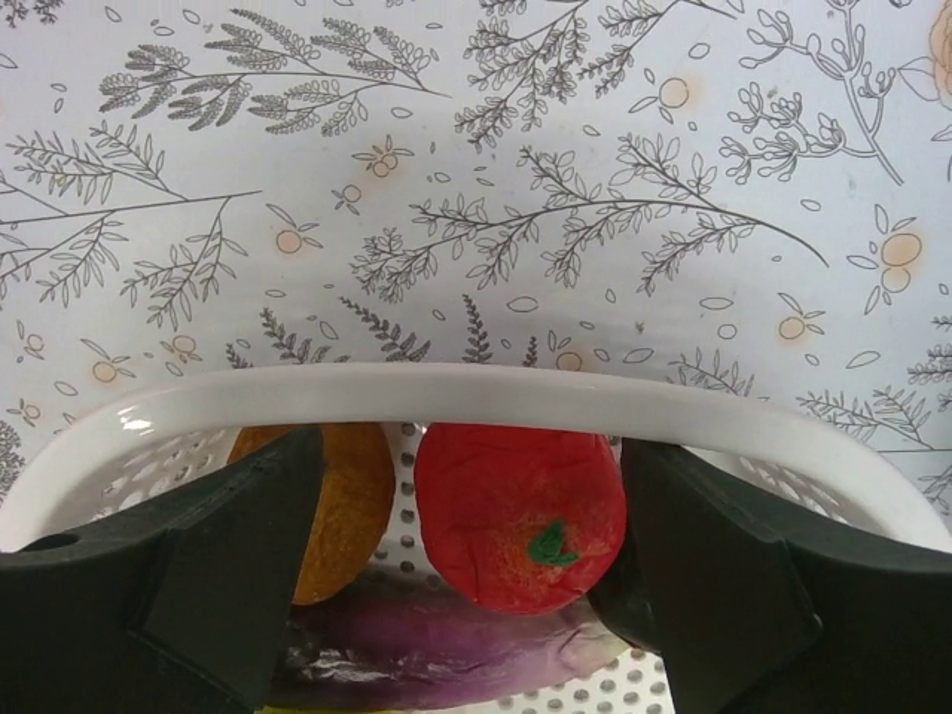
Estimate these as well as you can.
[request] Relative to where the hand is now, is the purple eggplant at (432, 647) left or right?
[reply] Left.
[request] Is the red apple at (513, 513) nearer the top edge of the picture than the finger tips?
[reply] No.
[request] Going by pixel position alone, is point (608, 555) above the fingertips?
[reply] No.
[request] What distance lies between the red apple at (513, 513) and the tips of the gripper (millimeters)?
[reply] 27 mm.
